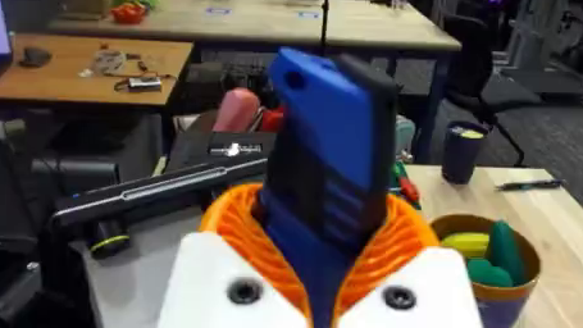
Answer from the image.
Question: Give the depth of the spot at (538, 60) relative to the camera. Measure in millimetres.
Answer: About 3871 millimetres from the camera.

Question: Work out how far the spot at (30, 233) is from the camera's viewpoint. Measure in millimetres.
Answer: Roughly 711 millimetres.

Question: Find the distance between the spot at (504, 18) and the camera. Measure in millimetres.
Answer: That's 4240 millimetres.

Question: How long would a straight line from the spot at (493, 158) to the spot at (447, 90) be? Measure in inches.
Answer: It comes to 25.0 inches.

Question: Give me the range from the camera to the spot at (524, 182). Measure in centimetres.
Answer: The spot at (524, 182) sits about 89.1 centimetres away.

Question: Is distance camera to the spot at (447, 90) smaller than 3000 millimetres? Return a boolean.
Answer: true

